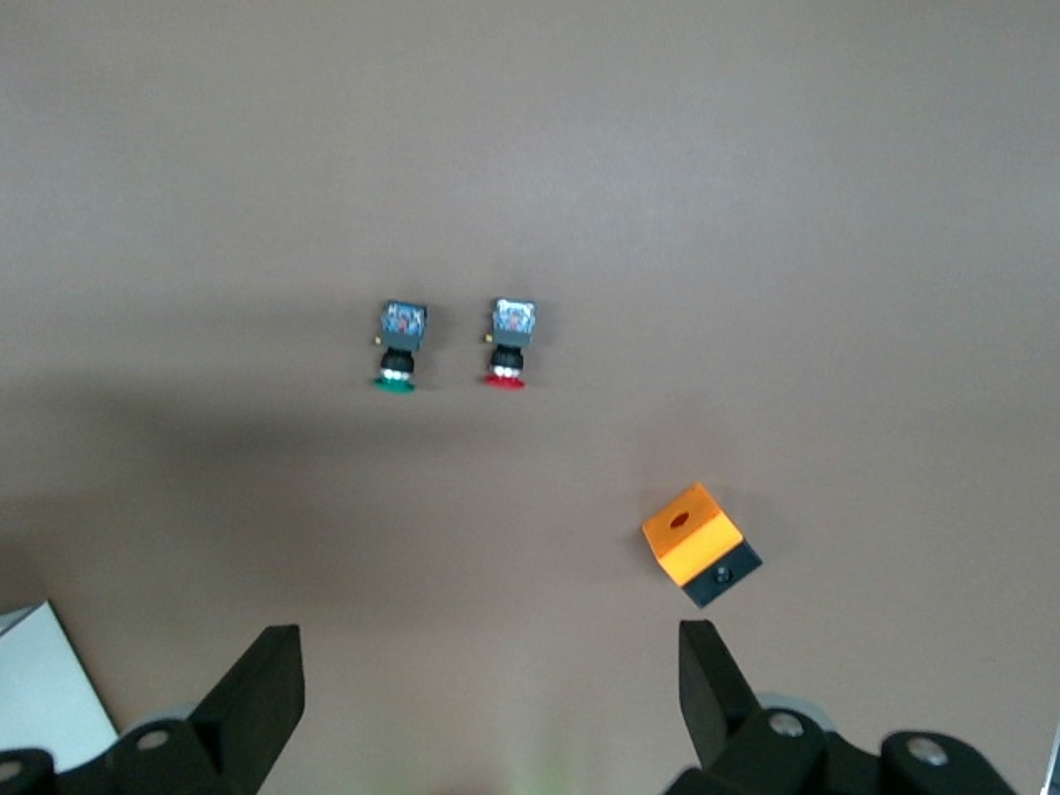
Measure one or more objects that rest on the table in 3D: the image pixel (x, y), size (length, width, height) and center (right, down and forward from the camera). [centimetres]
- small toy figurine: [403, 325], [7.8, 3.9, 2.7], [-11.6, -4.7, 57.8] cm
- small toy figurine: [512, 320], [7.9, 3.7, 2.6], [-1.9, -4.9, 58.1] cm

